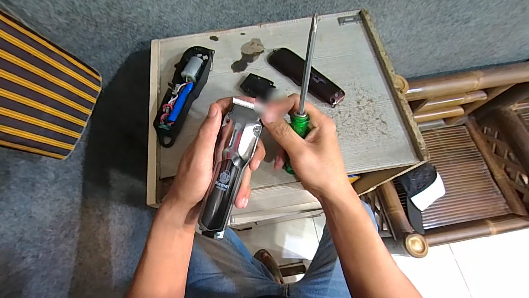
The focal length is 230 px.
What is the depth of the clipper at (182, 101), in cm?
37.4
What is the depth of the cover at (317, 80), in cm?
38.8
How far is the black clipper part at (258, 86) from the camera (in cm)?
38.1
